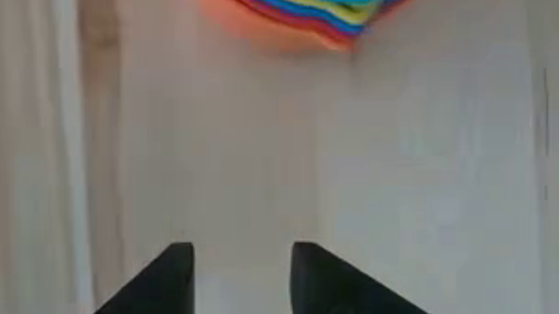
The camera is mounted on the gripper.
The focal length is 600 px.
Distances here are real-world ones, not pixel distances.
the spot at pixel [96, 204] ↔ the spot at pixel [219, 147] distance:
0.05 m
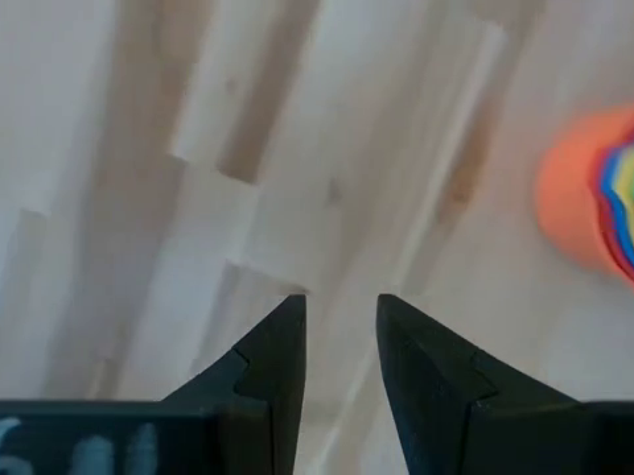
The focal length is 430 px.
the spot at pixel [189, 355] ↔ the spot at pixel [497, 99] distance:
0.20 m
